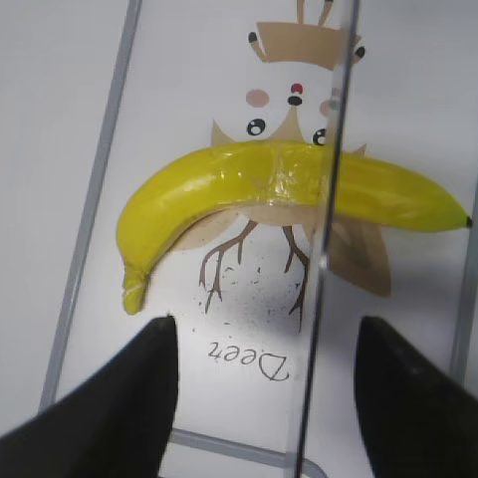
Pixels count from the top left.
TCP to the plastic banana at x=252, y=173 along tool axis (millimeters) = 141
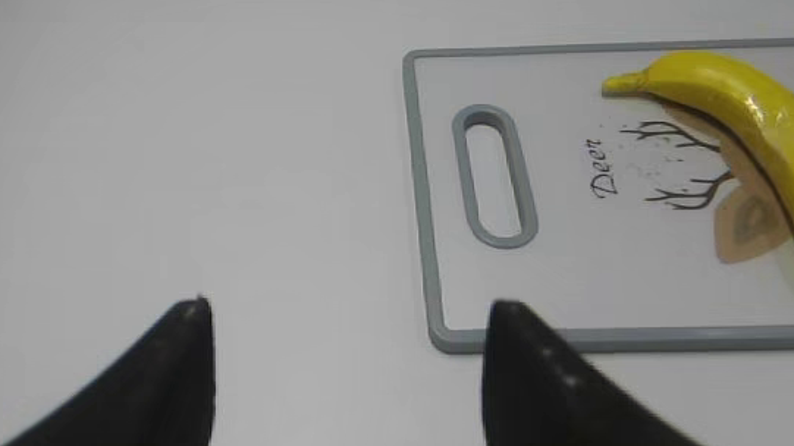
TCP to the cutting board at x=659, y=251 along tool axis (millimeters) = 259
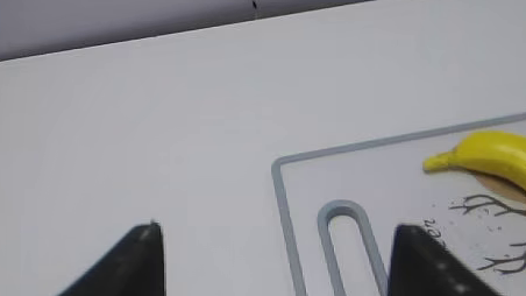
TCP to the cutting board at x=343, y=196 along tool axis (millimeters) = 323
